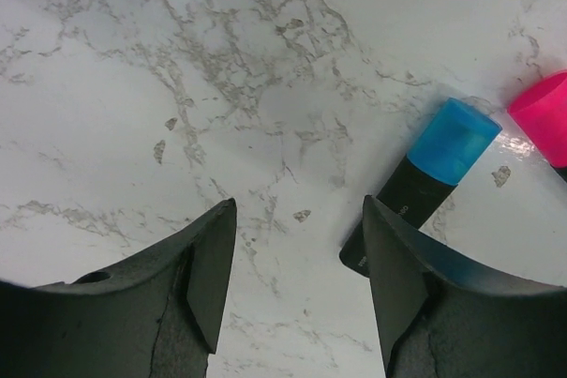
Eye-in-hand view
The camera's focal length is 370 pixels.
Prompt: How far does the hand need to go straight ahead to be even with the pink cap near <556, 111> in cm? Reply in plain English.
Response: Roughly 2.3 cm ahead of the tips.

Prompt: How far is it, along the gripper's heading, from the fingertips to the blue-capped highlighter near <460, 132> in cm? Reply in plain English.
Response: Around 2.6 cm forward.

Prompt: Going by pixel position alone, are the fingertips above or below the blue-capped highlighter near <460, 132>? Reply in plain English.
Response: The fingertips appear below the blue-capped highlighter near <460, 132> in the image.

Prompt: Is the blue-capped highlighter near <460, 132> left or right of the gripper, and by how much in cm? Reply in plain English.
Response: Something like 6.8 cm to the right.

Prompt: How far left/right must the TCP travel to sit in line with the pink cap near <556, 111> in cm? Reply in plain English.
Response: Maybe 10.0 cm to the right.

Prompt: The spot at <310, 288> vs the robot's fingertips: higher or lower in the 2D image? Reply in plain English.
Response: The spot at <310, 288> is lower in the 2D image.

